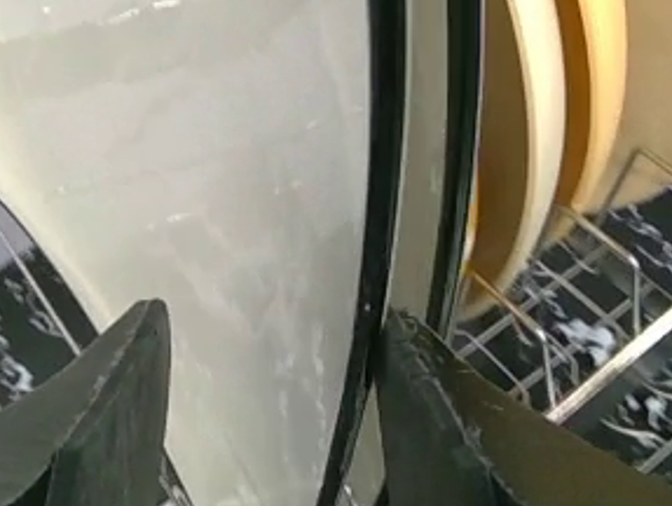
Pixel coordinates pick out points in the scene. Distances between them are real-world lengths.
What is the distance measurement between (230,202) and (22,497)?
0.12 meters

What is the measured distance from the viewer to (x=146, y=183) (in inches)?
8.72

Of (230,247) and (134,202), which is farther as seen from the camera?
(134,202)

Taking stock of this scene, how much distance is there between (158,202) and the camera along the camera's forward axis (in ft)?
0.72

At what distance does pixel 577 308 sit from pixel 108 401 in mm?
592

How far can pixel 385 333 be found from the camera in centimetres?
13.8

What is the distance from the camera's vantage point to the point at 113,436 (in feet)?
0.33

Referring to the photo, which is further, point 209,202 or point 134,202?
point 134,202

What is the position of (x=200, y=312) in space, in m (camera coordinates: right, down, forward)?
(-0.033, 0.014, 0.221)

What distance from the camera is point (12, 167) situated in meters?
0.30

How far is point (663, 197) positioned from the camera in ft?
2.32

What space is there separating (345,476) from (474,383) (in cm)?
6.7

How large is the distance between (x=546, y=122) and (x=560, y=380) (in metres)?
0.46

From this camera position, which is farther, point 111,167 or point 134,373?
point 111,167

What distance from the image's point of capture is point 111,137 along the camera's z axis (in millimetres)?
229

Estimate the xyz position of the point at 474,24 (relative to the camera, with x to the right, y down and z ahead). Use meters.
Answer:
(0.017, -0.029, 0.115)

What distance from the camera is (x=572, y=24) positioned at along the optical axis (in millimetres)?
189

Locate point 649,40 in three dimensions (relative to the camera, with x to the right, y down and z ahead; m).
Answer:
(0.081, -0.055, 0.238)

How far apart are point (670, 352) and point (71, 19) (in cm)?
18.0

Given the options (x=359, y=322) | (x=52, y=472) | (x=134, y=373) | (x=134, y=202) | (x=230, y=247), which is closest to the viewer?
(x=52, y=472)

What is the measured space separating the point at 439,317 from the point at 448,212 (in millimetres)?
23

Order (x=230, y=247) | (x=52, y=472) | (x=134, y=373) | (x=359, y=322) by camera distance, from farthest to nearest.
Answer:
1. (x=230, y=247)
2. (x=359, y=322)
3. (x=134, y=373)
4. (x=52, y=472)

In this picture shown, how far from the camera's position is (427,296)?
6.19 inches
